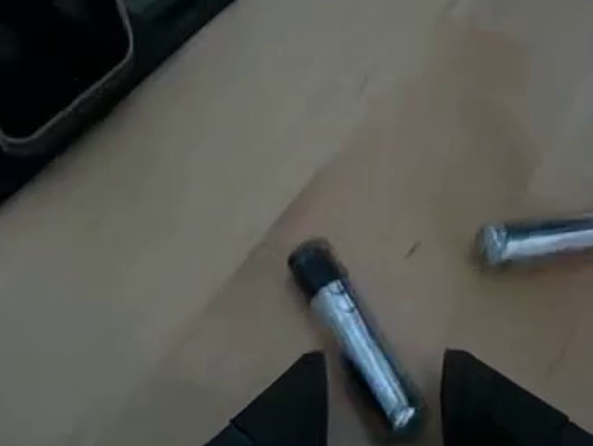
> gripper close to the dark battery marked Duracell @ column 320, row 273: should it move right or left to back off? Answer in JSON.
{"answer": "right"}
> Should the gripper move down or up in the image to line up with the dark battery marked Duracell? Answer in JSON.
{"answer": "up"}
